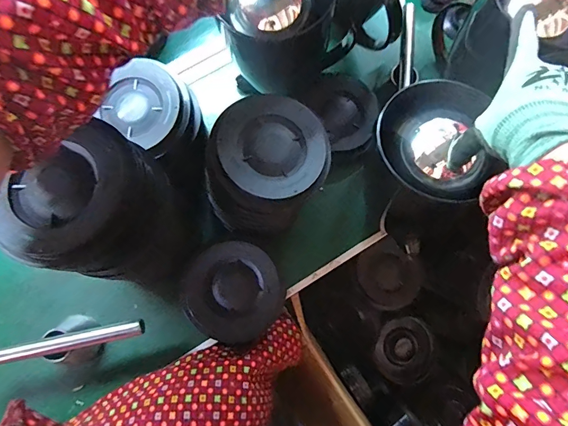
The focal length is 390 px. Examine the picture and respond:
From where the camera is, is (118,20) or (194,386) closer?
(118,20)

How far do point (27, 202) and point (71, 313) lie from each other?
0.867ft

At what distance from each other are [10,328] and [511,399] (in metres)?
0.568

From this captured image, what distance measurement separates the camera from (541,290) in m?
0.225

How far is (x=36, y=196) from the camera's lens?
0.309 meters

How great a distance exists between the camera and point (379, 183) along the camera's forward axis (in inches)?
21.41

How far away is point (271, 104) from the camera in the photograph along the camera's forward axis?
40.6 centimetres

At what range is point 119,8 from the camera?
244 millimetres

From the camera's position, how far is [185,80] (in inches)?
22.91

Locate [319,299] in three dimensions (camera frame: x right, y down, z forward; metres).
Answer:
(0.057, 0.138, 0.631)

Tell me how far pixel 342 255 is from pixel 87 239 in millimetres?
332

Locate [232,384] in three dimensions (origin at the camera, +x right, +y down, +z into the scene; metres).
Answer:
(-0.057, 0.191, 0.443)

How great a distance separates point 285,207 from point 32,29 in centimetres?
36.2

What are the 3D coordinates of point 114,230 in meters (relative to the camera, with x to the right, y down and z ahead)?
(-0.129, 0.013, 0.303)

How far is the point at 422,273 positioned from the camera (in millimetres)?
636

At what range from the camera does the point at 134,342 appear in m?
0.514

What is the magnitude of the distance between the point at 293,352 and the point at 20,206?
0.357 metres

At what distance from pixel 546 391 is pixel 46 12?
0.327 m

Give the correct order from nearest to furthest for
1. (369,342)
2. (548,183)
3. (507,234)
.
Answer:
(548,183) → (507,234) → (369,342)

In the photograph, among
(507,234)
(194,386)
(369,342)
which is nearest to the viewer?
(507,234)

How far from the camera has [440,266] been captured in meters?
0.631

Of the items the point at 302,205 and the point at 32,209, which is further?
the point at 302,205

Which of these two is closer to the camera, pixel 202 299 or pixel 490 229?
pixel 490 229
